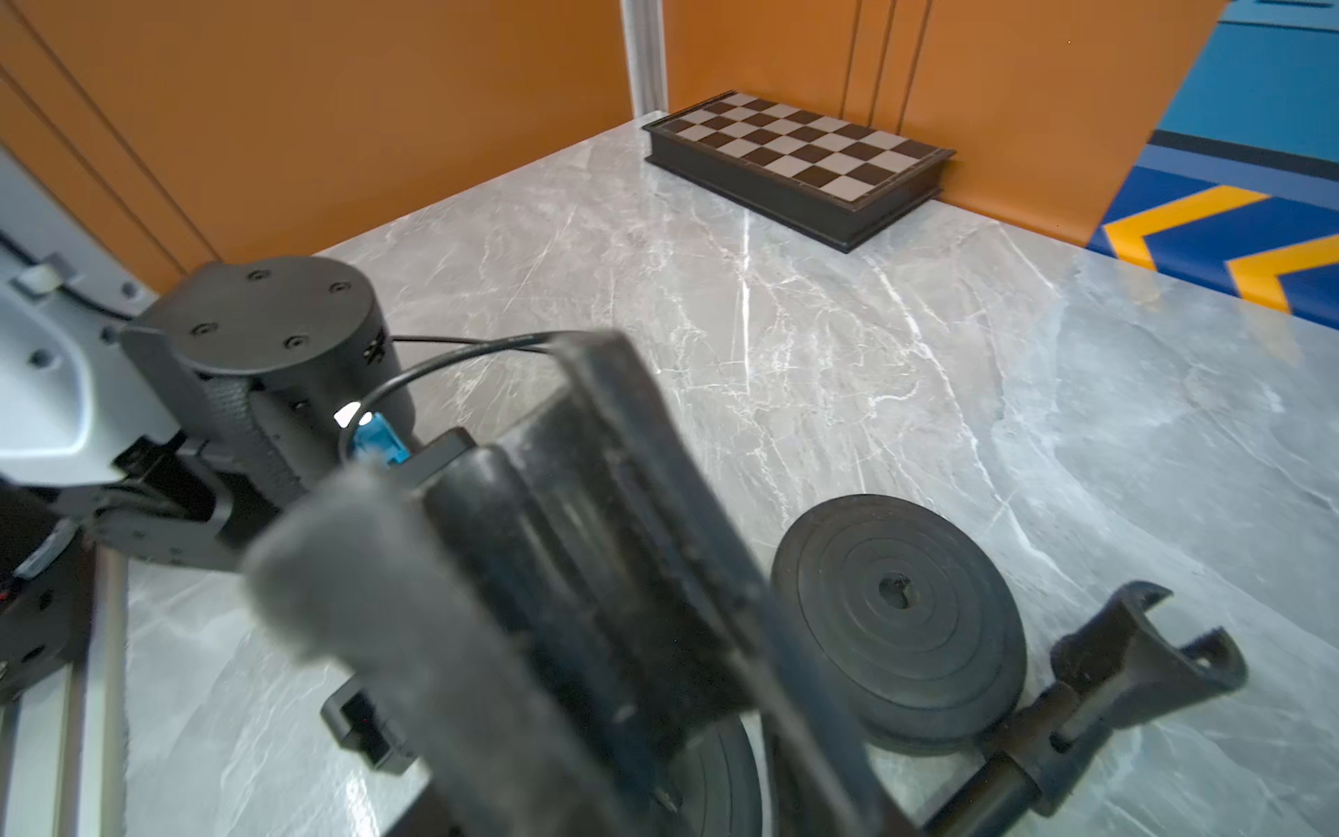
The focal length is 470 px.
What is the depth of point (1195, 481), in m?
0.261
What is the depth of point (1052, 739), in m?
0.174
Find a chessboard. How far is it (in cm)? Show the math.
Location: (746, 144)
Endpoints: (646, 126), (914, 205)
Apparent size = √((914 − 646)² + (205 − 126)²) = 279 px
Real size ≈ 32.1 cm
Depth = focal length × real size / apparent size = 470 × 32.1 / 279 = 54.1 cm
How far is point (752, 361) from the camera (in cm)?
35.6
